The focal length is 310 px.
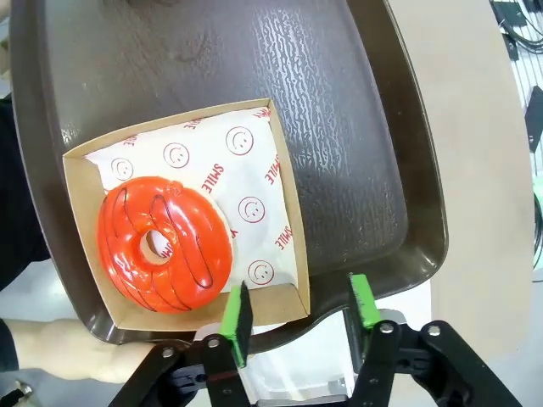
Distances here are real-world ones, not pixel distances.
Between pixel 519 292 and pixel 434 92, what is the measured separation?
1.354 ft

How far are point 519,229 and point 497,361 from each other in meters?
0.312

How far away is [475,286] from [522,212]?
0.154 meters

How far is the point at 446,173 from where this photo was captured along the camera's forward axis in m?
0.401

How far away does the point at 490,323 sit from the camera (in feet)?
1.484

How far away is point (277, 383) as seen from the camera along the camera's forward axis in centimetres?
47.5

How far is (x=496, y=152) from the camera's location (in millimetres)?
388

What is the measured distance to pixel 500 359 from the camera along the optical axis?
1.566 feet

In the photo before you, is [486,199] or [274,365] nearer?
[486,199]

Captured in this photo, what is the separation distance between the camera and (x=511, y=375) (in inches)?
19.22

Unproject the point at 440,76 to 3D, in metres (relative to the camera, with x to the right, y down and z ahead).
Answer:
(0.246, -0.191, 0.371)

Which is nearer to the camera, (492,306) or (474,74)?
(474,74)

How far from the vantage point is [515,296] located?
439 mm

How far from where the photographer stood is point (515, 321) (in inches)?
17.78

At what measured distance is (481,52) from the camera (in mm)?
355

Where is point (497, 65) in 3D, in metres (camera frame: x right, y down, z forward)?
(0.362, -0.228, 0.357)

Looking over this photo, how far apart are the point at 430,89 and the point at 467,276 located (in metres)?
0.307

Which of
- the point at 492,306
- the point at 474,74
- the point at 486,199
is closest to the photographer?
the point at 474,74

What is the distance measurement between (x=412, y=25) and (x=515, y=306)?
540mm

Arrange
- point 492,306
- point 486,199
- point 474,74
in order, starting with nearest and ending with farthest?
1. point 474,74
2. point 486,199
3. point 492,306

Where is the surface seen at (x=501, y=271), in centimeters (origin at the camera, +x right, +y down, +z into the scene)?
(40.7, 11.3, 42.9)

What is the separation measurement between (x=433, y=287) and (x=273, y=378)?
0.311m

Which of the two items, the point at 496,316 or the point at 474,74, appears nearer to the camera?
the point at 474,74
